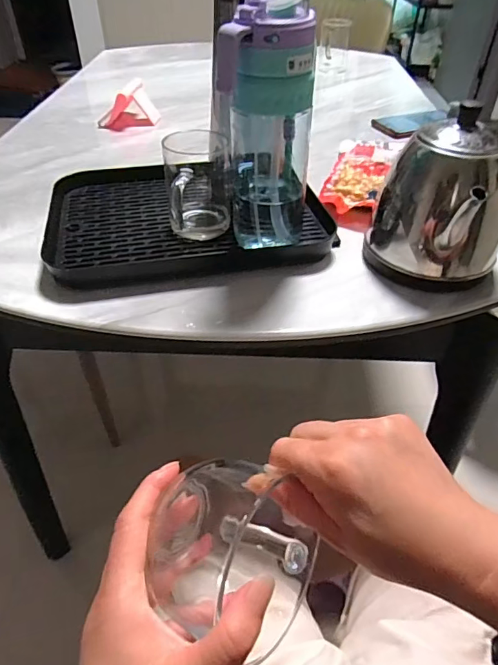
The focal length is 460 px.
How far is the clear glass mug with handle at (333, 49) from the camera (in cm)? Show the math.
Edges: (337, 18), (330, 73)
Actual size ≈ 13.3 cm
Apparent size = √((337 − 330)² + (73 − 18)²) = 55 px
Depth = focal length × actual size ÷ apparent size = 460 × 13.3 ÷ 55 = 111.2 cm
